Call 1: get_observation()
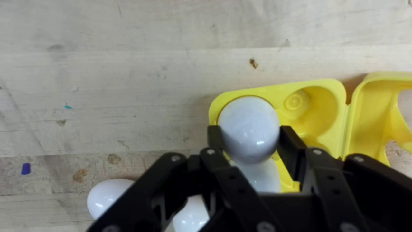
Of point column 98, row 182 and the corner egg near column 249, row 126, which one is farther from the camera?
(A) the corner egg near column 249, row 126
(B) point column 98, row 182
(B)

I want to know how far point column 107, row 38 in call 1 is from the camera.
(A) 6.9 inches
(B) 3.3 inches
(A)

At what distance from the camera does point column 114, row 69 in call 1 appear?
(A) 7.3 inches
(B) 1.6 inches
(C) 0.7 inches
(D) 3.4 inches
(A)

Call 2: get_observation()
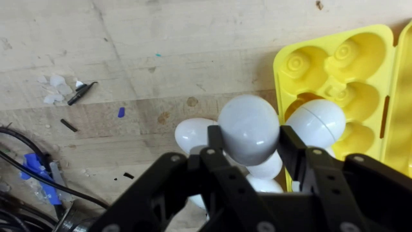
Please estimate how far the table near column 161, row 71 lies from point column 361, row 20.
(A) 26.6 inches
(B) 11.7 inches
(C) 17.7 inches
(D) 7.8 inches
(D)

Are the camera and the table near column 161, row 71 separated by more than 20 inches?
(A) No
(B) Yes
(A)

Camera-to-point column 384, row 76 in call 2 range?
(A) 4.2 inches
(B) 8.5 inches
(B)

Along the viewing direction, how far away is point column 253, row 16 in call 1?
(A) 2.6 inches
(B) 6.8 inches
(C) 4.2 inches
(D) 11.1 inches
(B)

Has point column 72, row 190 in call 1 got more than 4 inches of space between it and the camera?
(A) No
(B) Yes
(B)

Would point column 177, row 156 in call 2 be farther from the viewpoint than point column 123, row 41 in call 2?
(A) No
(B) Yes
(A)

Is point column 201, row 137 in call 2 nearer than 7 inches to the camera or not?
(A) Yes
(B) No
(B)

